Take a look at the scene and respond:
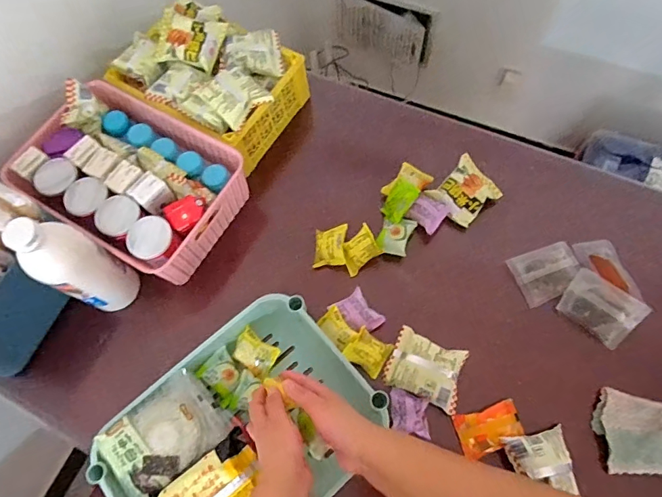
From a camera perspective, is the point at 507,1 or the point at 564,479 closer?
the point at 564,479

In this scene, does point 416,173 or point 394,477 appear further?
point 416,173

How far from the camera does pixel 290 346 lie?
676 millimetres

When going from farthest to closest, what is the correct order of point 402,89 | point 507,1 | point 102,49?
point 402,89 → point 507,1 → point 102,49

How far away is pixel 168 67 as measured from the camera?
0.758m

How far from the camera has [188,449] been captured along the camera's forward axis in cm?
57.4

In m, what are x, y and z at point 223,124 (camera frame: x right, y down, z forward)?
(-0.175, -0.201, 0.708)

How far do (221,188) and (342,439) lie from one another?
1.388 ft

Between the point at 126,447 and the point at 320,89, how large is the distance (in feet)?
2.588

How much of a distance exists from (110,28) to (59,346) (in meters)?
0.736

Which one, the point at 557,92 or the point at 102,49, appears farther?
the point at 557,92

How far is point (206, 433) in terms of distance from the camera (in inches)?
22.97

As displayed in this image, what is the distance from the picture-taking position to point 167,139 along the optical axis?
73.8 cm

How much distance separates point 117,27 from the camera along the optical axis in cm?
102.6

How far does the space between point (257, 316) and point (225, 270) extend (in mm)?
207

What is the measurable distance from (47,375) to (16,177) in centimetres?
32.1

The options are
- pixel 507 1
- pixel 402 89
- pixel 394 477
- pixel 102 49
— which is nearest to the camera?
pixel 394 477

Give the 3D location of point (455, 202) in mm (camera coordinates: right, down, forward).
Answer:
(206, -77, 722)

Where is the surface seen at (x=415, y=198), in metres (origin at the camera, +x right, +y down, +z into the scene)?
(0.138, -0.081, 0.708)

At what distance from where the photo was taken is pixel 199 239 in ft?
2.278

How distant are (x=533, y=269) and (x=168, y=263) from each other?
567mm

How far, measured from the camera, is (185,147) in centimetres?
76.8

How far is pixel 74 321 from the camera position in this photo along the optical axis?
728mm
